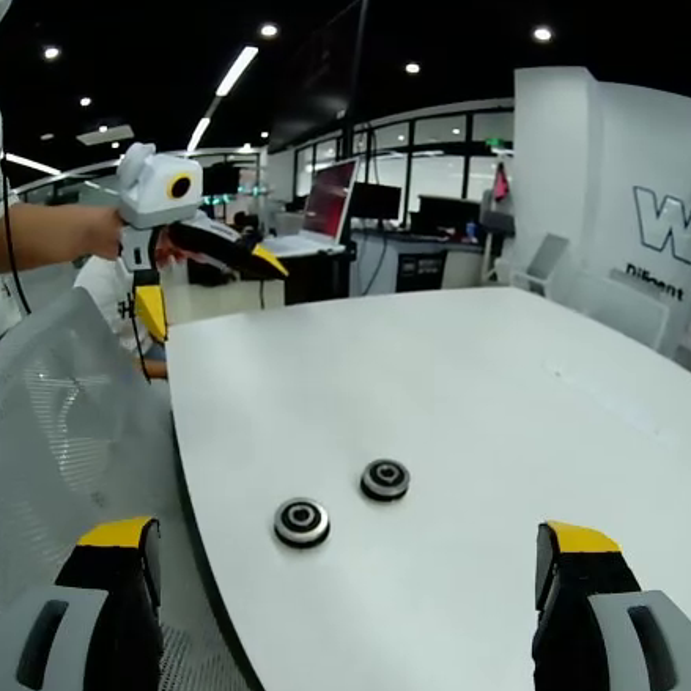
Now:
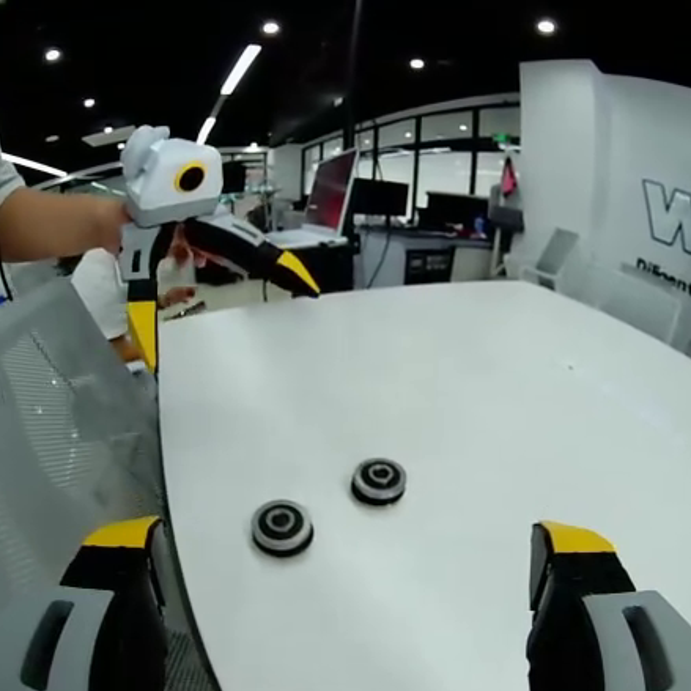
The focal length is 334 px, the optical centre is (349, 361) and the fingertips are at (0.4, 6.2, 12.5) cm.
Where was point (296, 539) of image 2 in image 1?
[315, 532]
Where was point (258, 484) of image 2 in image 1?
[276, 480]
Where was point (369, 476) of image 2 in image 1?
[377, 475]
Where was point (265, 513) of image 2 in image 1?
[287, 509]
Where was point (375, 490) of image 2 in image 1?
[382, 487]
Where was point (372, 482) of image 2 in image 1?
[379, 480]
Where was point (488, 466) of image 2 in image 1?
[482, 467]
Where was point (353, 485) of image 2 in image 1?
[362, 483]
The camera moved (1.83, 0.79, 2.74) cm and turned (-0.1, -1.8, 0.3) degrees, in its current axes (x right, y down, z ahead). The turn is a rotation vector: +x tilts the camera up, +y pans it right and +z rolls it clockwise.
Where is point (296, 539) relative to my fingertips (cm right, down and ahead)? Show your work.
Same point in image 1: (315, 532)
Lens distortion: too large to triangulate
Estimated depth ≈ 19.6 cm
Right of the camera ≈ -3.5 cm
Down from the camera ≈ 11.7 cm
From the fingertips = (right, down, depth) - fingertips = (-3.5, 11.7, 19.6) - (0.4, 6.2, 12.5) = (-3.9, 5.5, 7.1) cm
Between the fingers? no
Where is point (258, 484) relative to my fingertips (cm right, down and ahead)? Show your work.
Same point in image 1: (276, 480)
Lens distortion: small
With the camera's turn undone = (276, 480) rotated by (0.1, 1.8, -0.3) degrees = (288, 479)
Parallax in x = 288 - 258 = 30 px
Pixels from centre = 288 - 349 = -61 px
Depth = (focal length × move right - pixels from centre × move ahead) / parallax = (334 × 1.83 - (-61) × 2.74) / 30 = (611.22 - (-167.14)) / 30 = 778.36 / 30 = 25.9 cm
Right of the camera ≈ -7.6 cm
Down from the camera ≈ 10.2 cm
From the fingertips = (right, down, depth) - fingertips = (-7.6, 10.2, 25.9) - (0.4, 6.2, 12.5) = (-8.0, 4.0, 13.4) cm
Between the fingers? no
